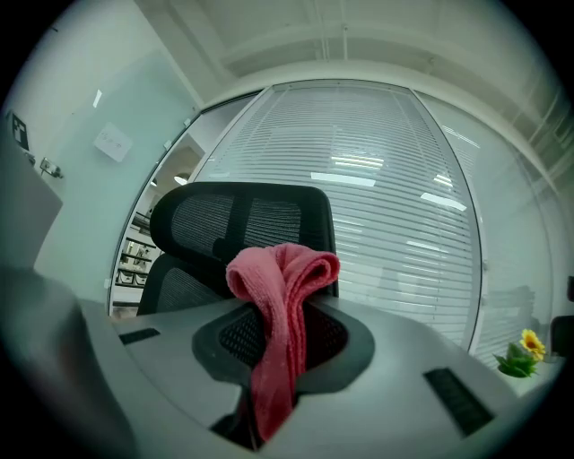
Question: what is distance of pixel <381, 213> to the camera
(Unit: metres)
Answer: 0.311

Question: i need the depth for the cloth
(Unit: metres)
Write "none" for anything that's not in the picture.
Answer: 0.069

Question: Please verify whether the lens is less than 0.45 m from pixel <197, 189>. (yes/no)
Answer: Yes

